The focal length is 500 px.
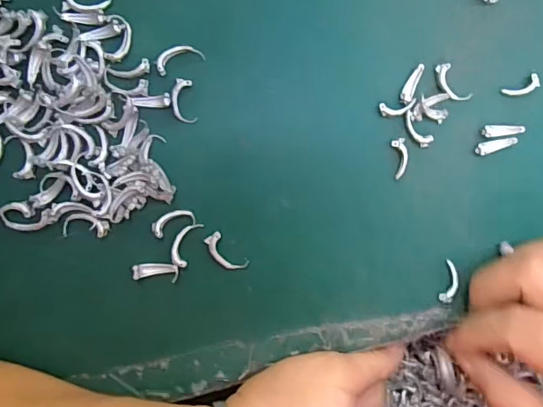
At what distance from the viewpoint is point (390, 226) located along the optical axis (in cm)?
24.9

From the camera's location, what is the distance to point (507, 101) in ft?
0.80

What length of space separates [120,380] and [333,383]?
0.10 m

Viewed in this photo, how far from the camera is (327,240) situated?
24.8 cm

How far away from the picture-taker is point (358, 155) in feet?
0.80

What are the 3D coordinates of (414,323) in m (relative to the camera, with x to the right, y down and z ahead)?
(0.073, 0.060, 0.254)

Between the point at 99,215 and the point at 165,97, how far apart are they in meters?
0.06

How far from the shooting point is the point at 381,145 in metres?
0.24

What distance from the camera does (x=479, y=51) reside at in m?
0.24

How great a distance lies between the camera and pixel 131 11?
0.23 metres

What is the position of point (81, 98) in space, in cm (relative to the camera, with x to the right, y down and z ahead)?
(-8.7, -4.9, 22.8)

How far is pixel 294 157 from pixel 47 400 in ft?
0.49

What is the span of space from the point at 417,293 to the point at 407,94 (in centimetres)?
10.0

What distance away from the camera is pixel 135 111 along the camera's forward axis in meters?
0.23

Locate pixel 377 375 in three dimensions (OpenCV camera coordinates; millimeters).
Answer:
(53, 84, 251)

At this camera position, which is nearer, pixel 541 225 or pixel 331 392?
pixel 331 392

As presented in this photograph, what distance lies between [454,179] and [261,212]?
9.8 cm

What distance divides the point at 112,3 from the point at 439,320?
22.3 cm

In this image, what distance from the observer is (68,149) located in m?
0.23
